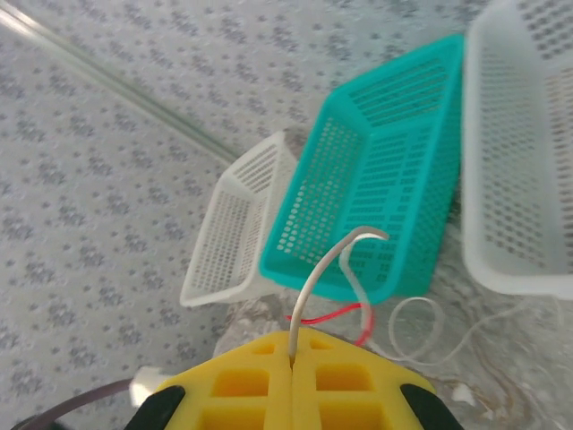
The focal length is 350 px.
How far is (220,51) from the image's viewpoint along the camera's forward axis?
61.0cm

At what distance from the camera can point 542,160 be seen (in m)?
0.369

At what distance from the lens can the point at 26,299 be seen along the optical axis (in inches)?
23.83

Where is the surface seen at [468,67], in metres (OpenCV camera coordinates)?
(0.199, -0.162, 0.381)

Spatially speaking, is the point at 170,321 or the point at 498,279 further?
the point at 170,321

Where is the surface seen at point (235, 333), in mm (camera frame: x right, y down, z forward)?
(-105, 236, 697)

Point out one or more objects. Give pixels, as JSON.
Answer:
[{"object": "single white cable", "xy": [302, 296]}]

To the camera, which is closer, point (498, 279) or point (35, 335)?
point (498, 279)

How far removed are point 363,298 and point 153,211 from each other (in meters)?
0.566

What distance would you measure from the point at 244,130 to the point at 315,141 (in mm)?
267

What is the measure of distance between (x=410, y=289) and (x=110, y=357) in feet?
1.930

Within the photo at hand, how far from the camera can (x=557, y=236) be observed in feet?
1.085

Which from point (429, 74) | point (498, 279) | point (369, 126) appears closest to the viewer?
point (498, 279)

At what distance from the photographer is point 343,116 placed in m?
0.618

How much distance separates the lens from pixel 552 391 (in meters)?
0.289

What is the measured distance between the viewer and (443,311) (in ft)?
1.284

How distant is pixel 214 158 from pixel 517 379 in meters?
0.752

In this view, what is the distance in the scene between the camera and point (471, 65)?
381 millimetres
